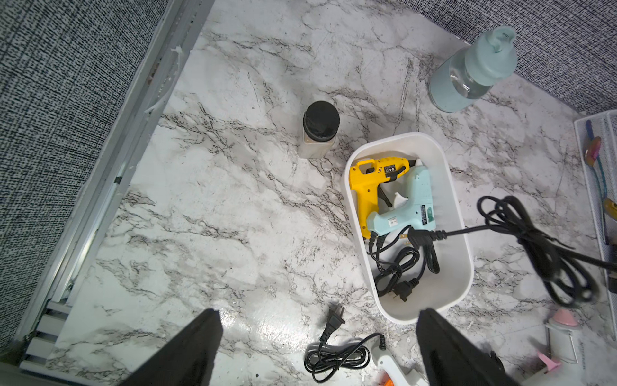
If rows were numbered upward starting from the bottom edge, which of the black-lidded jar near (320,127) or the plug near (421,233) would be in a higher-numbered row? the black-lidded jar
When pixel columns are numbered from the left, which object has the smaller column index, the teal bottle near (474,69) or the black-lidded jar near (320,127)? the black-lidded jar
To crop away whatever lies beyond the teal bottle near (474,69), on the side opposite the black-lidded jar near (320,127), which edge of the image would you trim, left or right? right
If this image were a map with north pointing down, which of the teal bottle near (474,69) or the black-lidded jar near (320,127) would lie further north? the black-lidded jar
